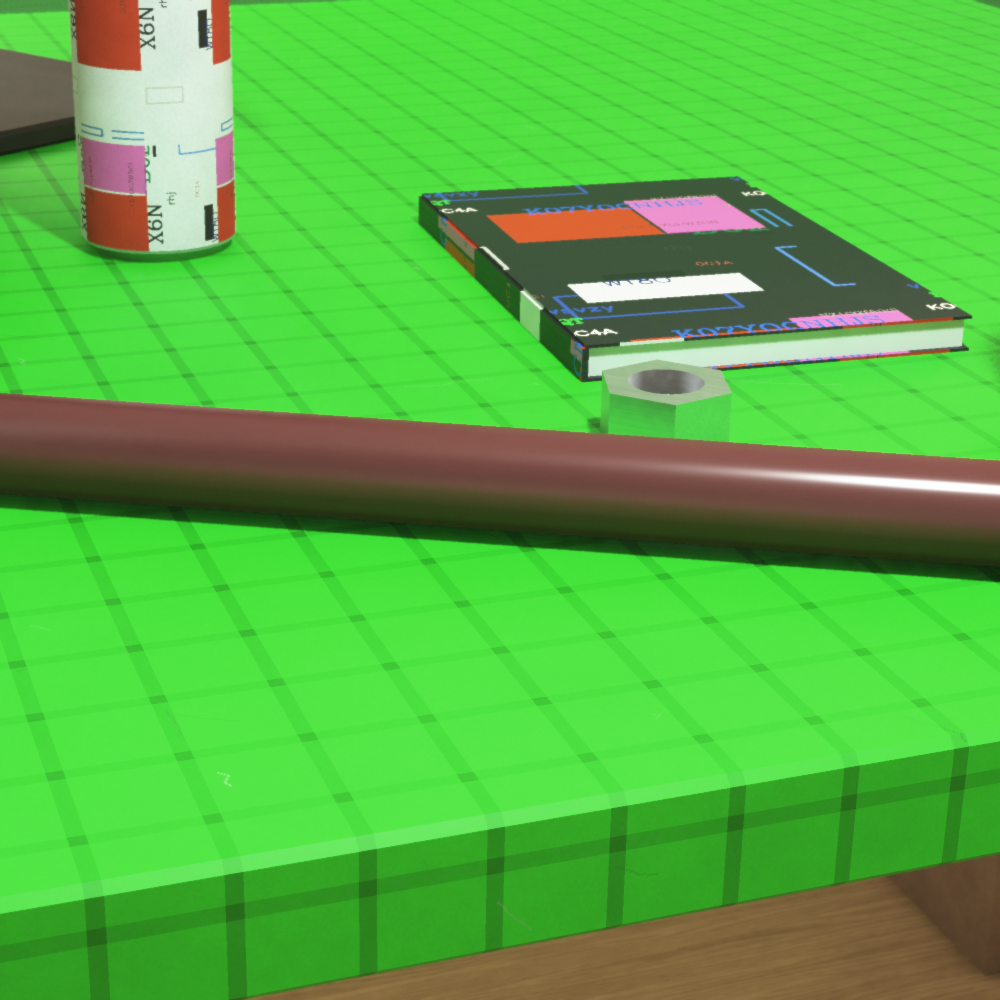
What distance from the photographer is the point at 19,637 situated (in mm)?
453

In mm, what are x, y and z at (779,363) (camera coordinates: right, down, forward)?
(83, -40, 631)

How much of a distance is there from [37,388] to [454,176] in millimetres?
284

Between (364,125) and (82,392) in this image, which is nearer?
(82,392)

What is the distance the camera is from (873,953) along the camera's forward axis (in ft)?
6.116

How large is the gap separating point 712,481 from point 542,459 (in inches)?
1.56

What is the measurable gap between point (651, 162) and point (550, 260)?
195mm

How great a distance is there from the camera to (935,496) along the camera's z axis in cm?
48.3

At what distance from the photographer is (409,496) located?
1.637 feet

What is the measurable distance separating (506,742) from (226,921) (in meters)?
0.068

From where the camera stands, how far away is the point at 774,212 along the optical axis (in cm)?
75.5

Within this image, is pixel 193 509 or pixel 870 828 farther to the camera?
pixel 193 509

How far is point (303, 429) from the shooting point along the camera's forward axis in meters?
0.504

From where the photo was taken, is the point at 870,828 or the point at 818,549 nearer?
the point at 870,828

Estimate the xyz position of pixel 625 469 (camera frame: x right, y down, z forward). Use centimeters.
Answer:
(2.9, -0.7, 49.2)

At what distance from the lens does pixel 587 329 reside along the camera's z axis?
624mm

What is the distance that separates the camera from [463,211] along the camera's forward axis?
2.454ft
